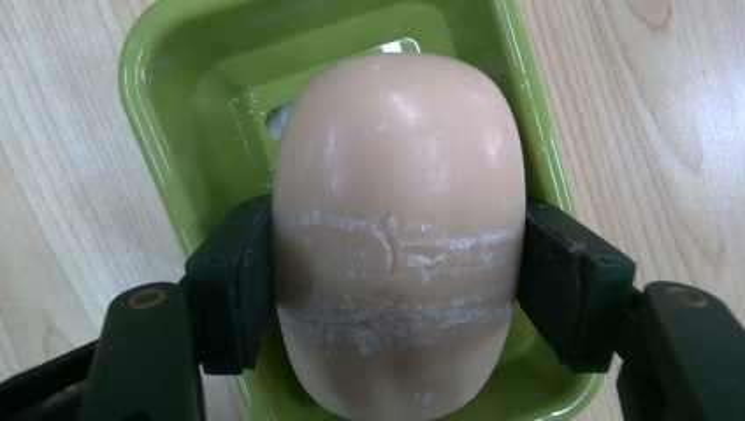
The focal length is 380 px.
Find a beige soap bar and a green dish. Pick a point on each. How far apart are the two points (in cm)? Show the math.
Beige soap bar: at (399, 207), depth ≈ 7.1 cm
Green dish: at (224, 57), depth ≈ 9.7 cm
Difference across the image ≈ 5.8 cm
Depth difference = 9.7 − 7.1 = 2.6 cm
Straight-line distance = √(difference across the image² + depth difference²) = √(5.8² + 2.6²) = 6.4 cm
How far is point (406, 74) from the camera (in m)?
0.072
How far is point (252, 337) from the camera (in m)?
0.072
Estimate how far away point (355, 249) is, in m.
0.073
